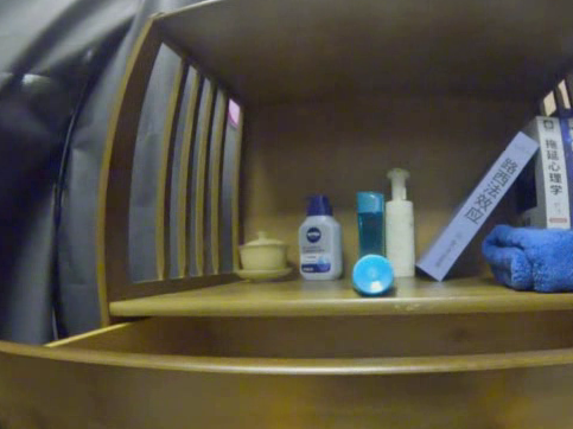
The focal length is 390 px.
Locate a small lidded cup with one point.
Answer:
(263,255)

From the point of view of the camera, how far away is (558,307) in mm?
231

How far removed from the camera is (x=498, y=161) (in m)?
0.439

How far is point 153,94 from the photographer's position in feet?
2.605

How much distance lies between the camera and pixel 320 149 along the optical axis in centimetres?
67.8

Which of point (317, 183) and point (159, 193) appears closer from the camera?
point (159, 193)

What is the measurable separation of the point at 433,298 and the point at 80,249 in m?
0.682

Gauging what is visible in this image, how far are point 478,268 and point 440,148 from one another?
0.246m

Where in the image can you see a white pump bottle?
(401, 226)

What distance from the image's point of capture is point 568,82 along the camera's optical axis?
45.7 cm

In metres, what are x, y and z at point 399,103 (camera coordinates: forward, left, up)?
(0.657, -0.183, 0.236)

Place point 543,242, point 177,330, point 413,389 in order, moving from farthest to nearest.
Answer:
point 177,330 > point 543,242 > point 413,389

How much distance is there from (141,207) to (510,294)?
68.7 centimetres

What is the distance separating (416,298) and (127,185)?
31.4 cm

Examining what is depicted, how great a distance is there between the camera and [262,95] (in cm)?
67.0

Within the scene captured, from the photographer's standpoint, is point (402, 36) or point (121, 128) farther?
point (402, 36)

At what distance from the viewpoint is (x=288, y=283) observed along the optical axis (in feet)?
1.671

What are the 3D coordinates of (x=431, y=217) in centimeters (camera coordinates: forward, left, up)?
(60.8, -23.4, 0.0)

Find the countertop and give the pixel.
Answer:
(191, 300)

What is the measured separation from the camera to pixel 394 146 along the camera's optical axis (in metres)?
0.646
